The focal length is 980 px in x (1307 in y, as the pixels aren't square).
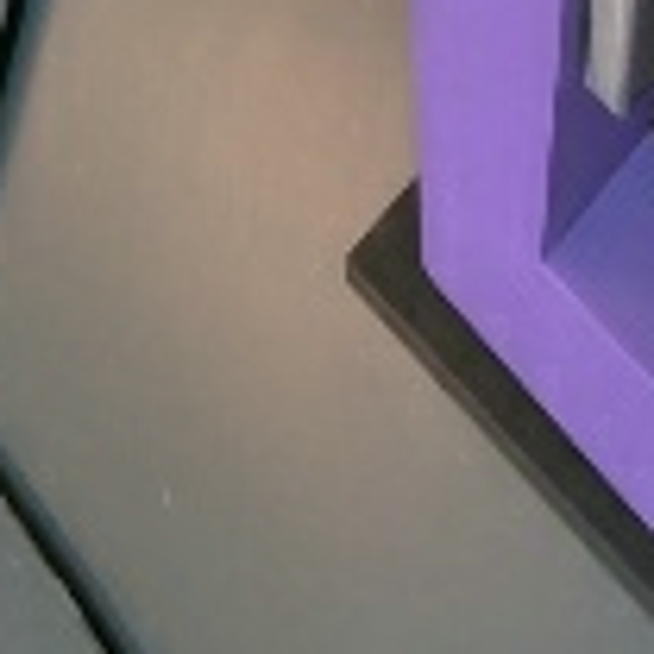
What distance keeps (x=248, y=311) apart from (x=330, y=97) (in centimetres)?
5.3

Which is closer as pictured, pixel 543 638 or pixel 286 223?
pixel 543 638

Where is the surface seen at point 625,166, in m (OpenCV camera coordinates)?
(0.052, -0.021, 0.167)

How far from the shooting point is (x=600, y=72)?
0.433 feet

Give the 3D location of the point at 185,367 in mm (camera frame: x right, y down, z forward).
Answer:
(-39, 8, 295)

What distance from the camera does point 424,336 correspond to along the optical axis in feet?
0.652

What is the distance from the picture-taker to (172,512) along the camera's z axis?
307mm

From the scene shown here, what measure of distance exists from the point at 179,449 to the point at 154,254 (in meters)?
0.043

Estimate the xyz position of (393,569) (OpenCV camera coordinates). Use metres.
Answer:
(0.018, 0.046, 0.260)

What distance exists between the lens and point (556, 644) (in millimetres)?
233

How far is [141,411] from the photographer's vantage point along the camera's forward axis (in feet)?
1.013

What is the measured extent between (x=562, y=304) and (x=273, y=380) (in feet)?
0.410

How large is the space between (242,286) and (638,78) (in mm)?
163

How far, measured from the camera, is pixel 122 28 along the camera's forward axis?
292 millimetres

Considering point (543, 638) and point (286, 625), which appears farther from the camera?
point (286, 625)

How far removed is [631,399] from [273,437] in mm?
136

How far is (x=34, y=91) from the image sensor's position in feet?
1.045

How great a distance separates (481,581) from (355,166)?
0.083 meters

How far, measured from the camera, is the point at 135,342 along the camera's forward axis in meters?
0.306

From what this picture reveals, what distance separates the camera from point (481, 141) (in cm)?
15.7
